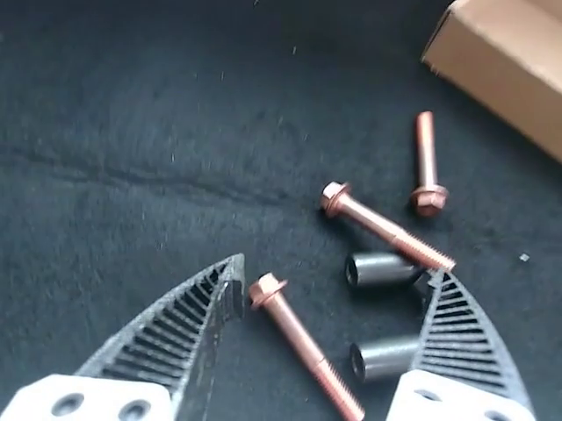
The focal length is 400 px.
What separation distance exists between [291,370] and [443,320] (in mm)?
106

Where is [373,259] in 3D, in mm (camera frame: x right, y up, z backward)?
(48, -26, -193)

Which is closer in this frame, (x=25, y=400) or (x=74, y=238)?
(x=25, y=400)

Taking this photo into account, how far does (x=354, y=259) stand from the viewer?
0.19m

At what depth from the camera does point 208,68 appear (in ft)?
0.86

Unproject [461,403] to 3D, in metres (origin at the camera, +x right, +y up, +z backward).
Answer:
(0.034, -0.035, -0.072)

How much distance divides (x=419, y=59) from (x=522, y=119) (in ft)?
0.27

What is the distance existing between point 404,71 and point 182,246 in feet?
0.67

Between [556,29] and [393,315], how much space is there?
0.31 metres

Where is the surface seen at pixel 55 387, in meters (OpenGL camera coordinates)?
(-0.040, -0.033, -0.073)

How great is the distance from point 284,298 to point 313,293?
0.067 feet

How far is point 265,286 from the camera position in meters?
0.18

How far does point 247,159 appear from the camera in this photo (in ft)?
0.76

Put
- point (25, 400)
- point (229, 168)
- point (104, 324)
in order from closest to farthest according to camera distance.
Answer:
point (25, 400), point (104, 324), point (229, 168)

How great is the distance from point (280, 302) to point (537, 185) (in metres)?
0.19

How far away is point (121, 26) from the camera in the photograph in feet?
0.87

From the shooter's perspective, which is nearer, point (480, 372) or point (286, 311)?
point (480, 372)

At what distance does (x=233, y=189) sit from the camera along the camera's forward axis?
22.1 cm

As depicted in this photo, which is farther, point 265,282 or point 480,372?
point 265,282

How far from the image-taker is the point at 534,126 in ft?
0.87

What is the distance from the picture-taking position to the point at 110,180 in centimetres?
21.3

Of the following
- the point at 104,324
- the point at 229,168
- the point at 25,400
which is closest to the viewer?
the point at 25,400

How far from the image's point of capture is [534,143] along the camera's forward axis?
274 millimetres
